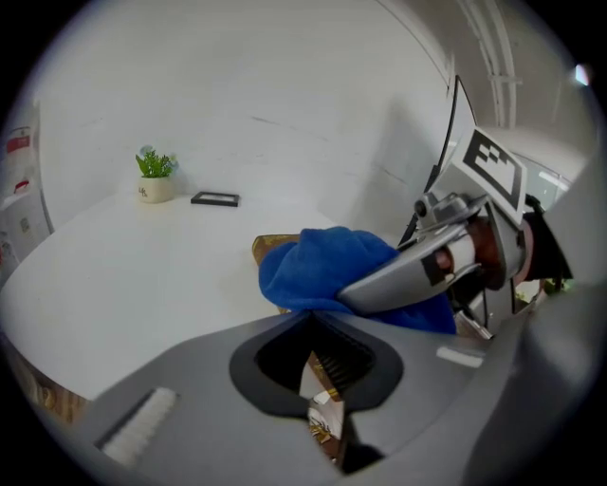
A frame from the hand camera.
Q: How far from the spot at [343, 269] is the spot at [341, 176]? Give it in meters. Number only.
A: 0.649
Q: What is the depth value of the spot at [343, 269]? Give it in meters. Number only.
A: 0.108
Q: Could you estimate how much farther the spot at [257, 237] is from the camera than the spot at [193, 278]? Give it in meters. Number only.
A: 0.056
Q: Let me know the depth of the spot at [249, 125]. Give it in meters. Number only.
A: 0.405
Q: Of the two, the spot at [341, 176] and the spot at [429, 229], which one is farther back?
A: spot at [341, 176]
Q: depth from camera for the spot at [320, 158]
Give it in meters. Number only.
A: 0.562
